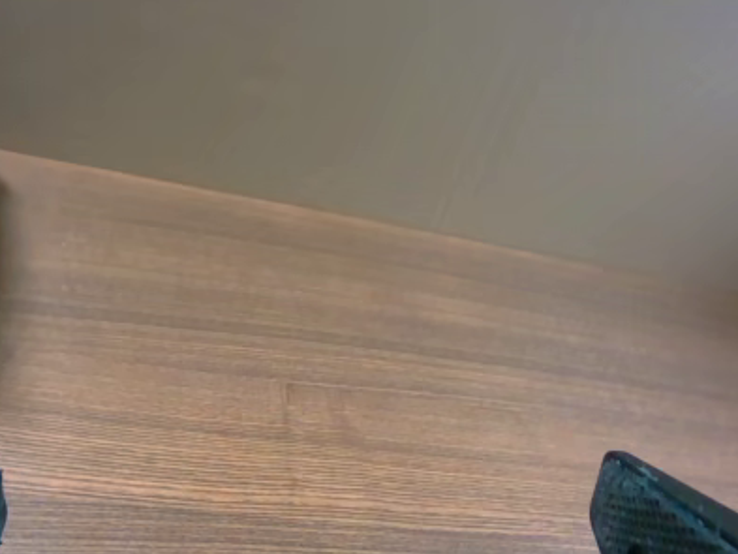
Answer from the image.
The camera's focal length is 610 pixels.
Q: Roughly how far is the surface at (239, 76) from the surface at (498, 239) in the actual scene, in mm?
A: 338 millimeters
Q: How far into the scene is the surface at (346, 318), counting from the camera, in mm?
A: 478 millimeters
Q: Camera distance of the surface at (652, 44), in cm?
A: 60.8 centimeters
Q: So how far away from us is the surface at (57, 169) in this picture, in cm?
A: 53.8 centimeters
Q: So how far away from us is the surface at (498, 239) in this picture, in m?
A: 0.705 meters
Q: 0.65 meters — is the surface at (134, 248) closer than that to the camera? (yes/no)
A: yes
